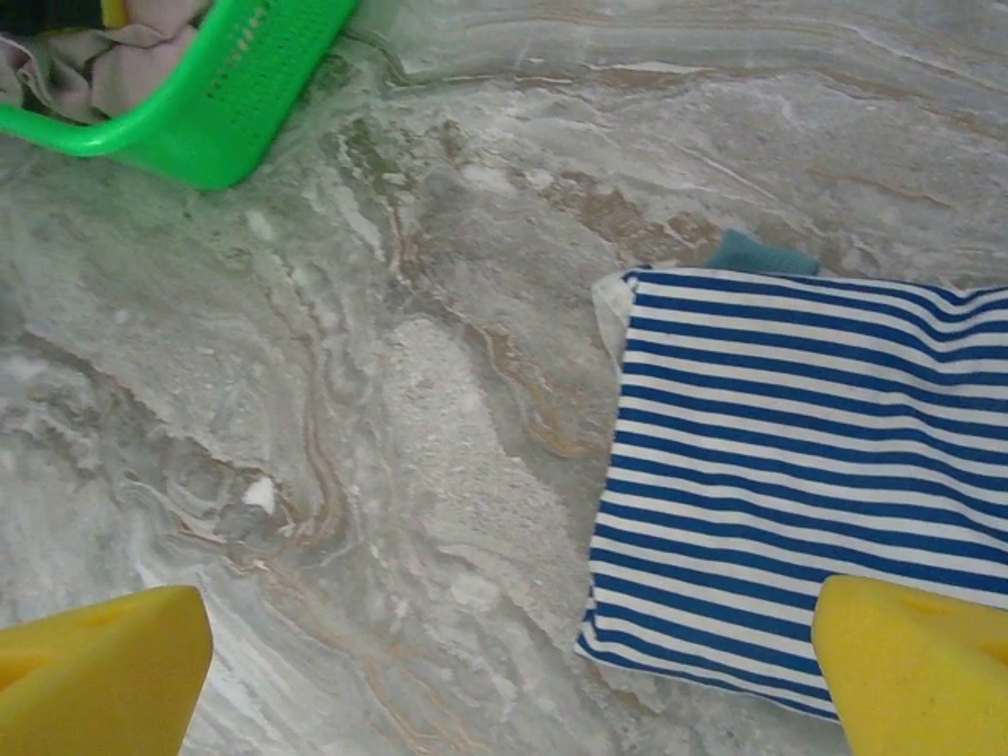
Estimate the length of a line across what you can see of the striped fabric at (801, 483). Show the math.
Physical size ≈ 15.2 cm
Endpoints: (788, 707), (814, 279)
Size in the image = √((814 − 788)² + (707 − 279)²) = 429 px
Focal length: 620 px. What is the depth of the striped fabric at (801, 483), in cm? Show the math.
Distance from the camera = focal length × physical size ÷ size in the image = 620 × 15.2 ÷ 429 = 22.0 cm
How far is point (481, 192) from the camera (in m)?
0.36
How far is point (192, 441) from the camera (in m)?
0.36
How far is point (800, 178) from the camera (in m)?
0.31
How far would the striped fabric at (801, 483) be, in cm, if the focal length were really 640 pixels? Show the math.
Distance from the camera = focal length × physical size ÷ size in the image = 640 × 15.2 ÷ 429 = 22.7 cm
